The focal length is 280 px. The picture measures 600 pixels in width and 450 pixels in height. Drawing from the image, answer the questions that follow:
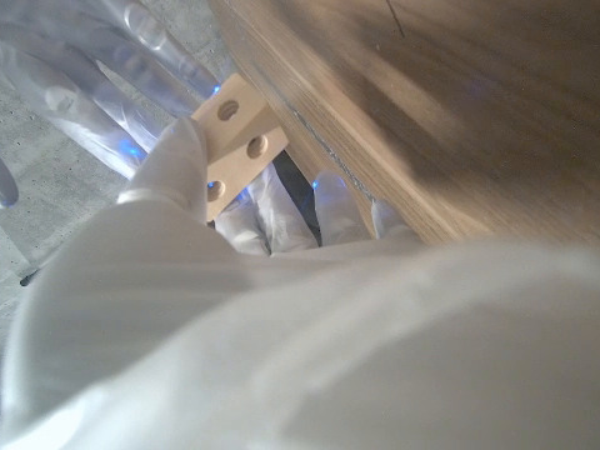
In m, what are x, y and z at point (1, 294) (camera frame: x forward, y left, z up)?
(0.855, 0.940, -0.202)

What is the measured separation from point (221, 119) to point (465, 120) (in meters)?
0.12

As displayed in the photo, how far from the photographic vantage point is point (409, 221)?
26.4 centimetres

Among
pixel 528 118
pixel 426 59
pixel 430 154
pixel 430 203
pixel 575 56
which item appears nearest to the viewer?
pixel 575 56

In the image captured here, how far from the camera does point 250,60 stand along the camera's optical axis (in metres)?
0.51

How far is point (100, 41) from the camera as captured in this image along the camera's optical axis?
17.1 centimetres

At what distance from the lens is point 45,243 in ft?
2.67

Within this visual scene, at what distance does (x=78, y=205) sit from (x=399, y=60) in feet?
3.06

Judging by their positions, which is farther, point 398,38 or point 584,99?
point 398,38

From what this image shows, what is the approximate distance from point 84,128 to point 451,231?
0.795 ft

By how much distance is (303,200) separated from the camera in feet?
2.19

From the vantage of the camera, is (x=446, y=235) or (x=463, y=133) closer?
(x=463, y=133)

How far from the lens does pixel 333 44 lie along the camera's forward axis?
8.53 inches

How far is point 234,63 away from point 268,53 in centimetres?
38.4

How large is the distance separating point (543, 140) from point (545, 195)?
0.081 ft

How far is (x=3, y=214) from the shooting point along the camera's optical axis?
0.70 m

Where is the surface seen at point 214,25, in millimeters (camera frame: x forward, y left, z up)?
(646, 197, 419)

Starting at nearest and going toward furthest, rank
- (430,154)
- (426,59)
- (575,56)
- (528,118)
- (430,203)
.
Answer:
(575,56), (528,118), (426,59), (430,154), (430,203)

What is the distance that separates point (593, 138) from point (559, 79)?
2.1 cm

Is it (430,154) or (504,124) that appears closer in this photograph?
(504,124)

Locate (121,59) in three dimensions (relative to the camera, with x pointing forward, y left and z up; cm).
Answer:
(18.0, 11.5, 9.8)

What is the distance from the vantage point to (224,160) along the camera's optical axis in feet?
0.41

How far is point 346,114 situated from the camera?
26.2 cm
